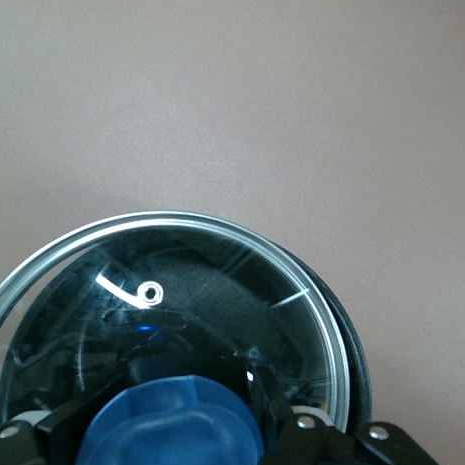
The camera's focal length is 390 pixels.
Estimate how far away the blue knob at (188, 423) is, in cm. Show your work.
Physical size ≈ 5.3 cm
Edges: (90, 423), (257, 423)
Size in the image = 257 − 90 = 167 px
Distance from the camera = focal length × physical size / size in the image = 390 × 5.3 / 167 = 12.4 cm
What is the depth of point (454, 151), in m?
0.266
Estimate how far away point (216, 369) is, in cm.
16.5
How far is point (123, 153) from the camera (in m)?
0.261
